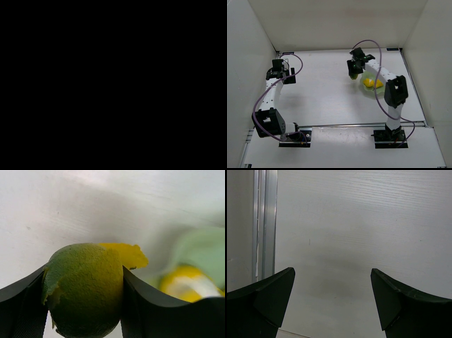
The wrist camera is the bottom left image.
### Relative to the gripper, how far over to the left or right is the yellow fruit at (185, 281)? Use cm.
12.2 cm right

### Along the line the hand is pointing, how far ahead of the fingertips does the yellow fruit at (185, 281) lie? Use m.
approx. 0.021 m

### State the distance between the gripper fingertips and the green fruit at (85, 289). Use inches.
approx. 2.2 in

